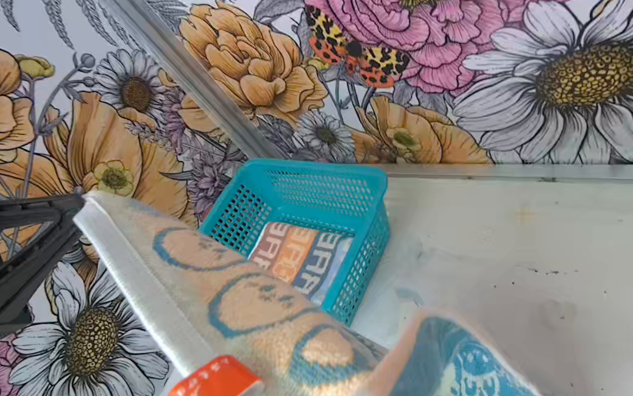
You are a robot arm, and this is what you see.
Input: Depth estimate for the spot at <525, 210>, please.
Output: That's 52.7 cm.
Input: Which is closer: the spot at <529, 91>, the spot at <27, 321>?
Output: Looks like the spot at <27, 321>.
Input: Next, the distance between the spot at <84, 167> and the spot at <608, 258>.
Output: Somewhere around 74.9 cm.
Input: Could you figure out which of the spot at <560, 41> and the spot at <270, 254> is farther away?
Output: The spot at <270, 254> lies farther out.
